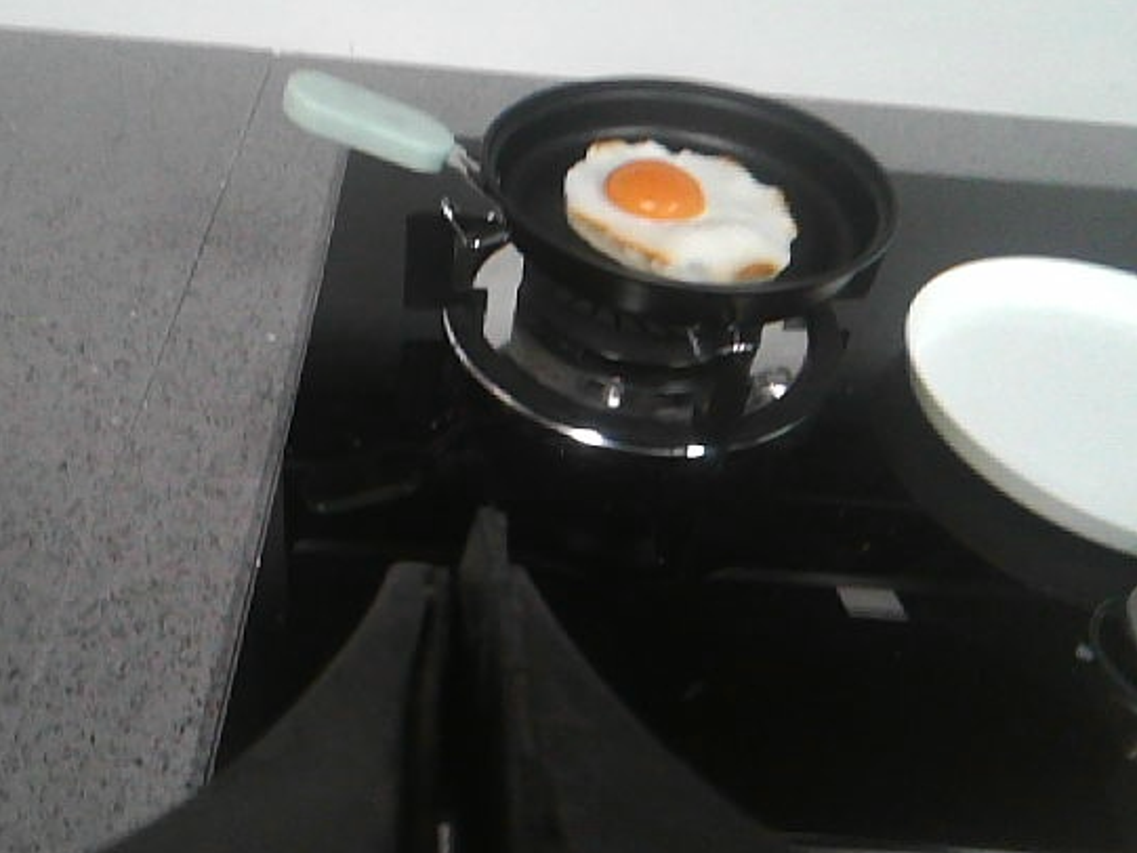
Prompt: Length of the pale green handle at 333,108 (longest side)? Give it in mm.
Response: around 63mm

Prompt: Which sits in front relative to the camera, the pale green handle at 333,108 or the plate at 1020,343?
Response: the pale green handle

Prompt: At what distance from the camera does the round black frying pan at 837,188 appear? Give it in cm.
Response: around 43.6cm

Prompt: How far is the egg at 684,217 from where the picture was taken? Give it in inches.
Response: around 16.1in

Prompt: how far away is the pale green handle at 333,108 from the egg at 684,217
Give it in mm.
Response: around 143mm

